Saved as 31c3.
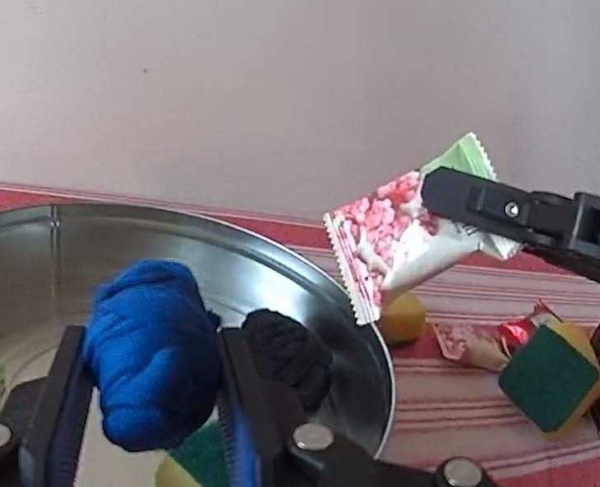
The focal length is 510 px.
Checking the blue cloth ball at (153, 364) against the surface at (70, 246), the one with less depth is the blue cloth ball at (153, 364).
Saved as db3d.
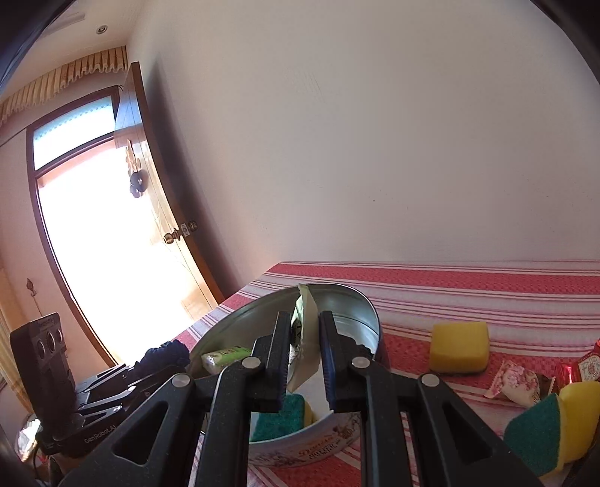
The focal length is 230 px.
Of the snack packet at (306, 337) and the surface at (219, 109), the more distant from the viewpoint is the surface at (219, 109).
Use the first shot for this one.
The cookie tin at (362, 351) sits 27.8 cm from the camera.
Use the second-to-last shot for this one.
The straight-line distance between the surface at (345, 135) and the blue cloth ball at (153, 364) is 50.9 cm.
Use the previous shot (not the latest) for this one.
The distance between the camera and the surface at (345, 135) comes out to 57.7 cm.
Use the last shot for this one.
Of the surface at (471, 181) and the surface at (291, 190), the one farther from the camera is the surface at (291, 190).
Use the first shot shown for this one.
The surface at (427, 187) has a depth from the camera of 20.8 cm.
